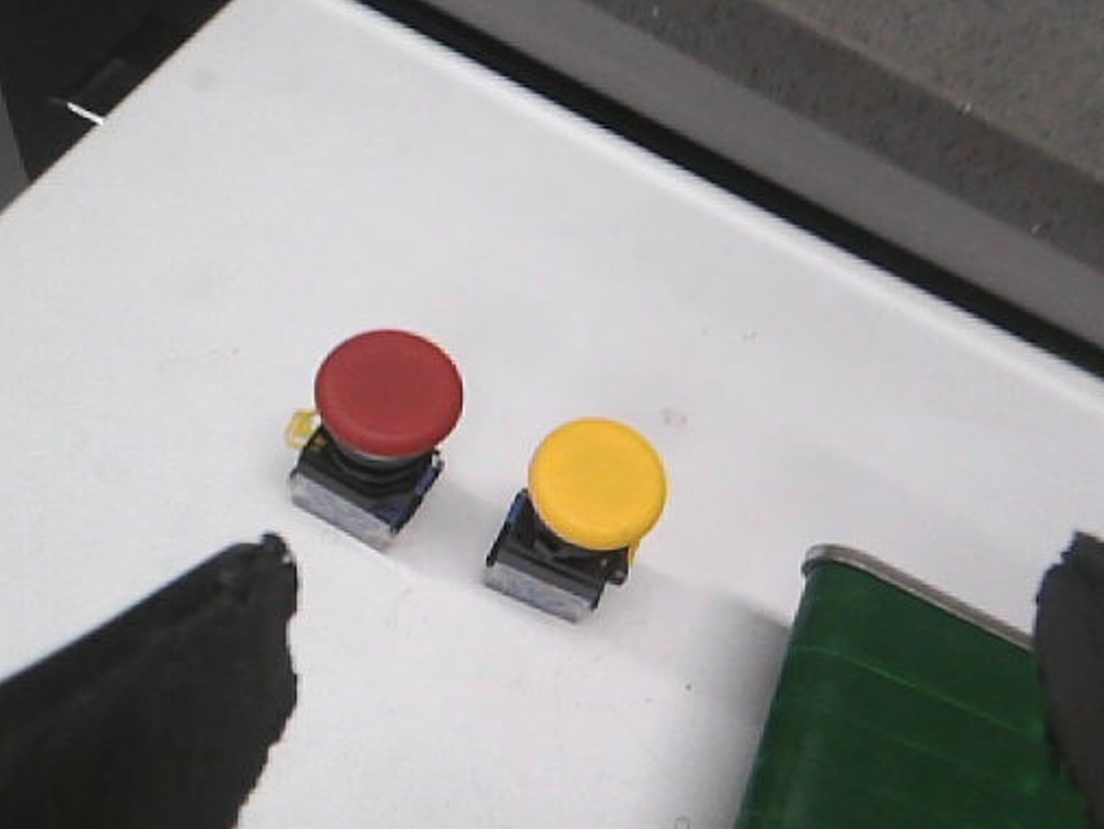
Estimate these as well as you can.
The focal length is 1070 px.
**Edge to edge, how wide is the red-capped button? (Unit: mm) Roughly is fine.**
It measures about 37 millimetres.

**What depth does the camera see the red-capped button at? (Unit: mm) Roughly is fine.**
Approximately 283 millimetres.

